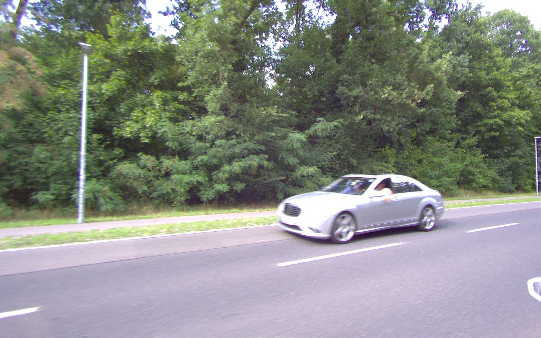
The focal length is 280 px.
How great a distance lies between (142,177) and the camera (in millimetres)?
12815

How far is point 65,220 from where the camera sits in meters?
8.68

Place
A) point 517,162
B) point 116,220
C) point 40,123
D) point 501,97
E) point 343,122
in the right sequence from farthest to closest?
point 517,162, point 501,97, point 343,122, point 40,123, point 116,220

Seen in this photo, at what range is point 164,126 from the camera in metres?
12.9

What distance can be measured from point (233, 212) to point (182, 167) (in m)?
3.44

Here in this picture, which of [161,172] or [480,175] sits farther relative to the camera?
[480,175]

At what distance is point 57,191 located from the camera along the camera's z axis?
1051cm

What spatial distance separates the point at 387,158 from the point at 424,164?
3.41m

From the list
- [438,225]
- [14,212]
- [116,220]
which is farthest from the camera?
[14,212]

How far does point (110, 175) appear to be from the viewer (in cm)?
1193

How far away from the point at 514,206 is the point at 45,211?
2017cm

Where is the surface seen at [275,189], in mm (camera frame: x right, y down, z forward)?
(184, 922, 14679)

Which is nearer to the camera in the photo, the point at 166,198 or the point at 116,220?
the point at 116,220

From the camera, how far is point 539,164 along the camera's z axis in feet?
101

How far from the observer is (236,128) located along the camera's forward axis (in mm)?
13054

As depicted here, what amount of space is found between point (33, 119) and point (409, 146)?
884 inches

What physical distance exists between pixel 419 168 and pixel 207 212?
16.5m

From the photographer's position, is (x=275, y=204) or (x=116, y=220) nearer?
(x=116, y=220)

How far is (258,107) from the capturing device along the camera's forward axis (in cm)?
1256

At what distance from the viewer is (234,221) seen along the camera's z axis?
26.6 ft

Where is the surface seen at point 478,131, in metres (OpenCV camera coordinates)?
(21.65, -4.02, 29.17)

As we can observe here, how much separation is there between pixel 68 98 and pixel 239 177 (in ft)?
26.3

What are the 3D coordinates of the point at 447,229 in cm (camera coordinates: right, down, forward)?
(470, 151, 744)
